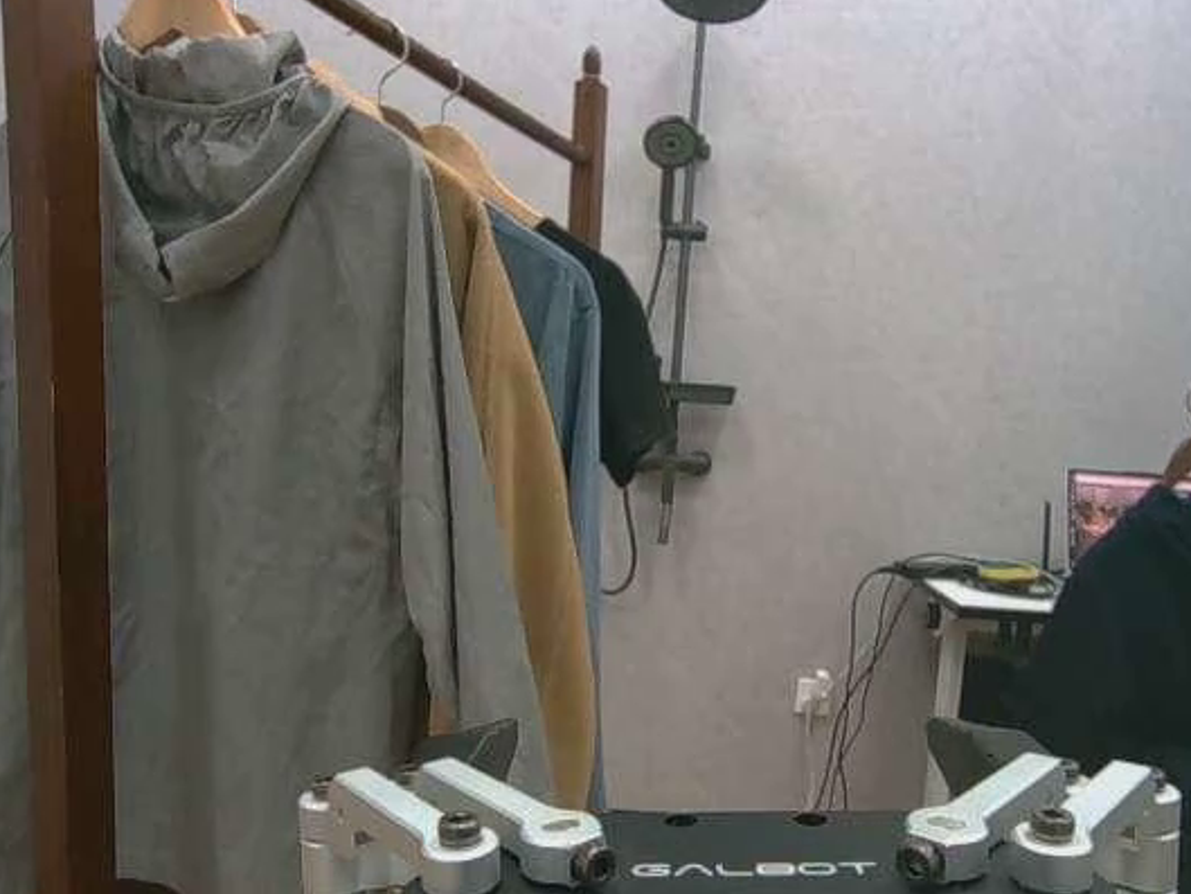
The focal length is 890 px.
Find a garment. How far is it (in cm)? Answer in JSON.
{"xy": [638, 419], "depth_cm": 98.3}
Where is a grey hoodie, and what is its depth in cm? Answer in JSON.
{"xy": [307, 543], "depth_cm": 63.4}
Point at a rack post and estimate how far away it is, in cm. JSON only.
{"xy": [77, 755], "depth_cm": 59.3}
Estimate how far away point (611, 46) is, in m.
1.958
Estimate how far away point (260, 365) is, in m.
0.618
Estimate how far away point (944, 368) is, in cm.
205.0
